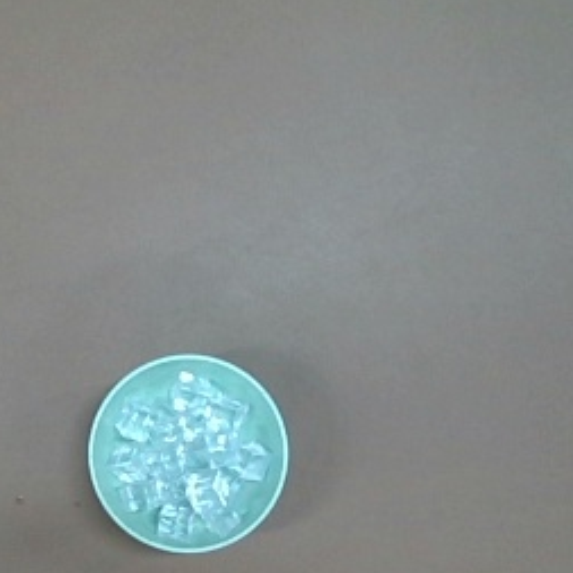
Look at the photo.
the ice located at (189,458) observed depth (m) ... 0.61
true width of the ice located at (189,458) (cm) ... 10
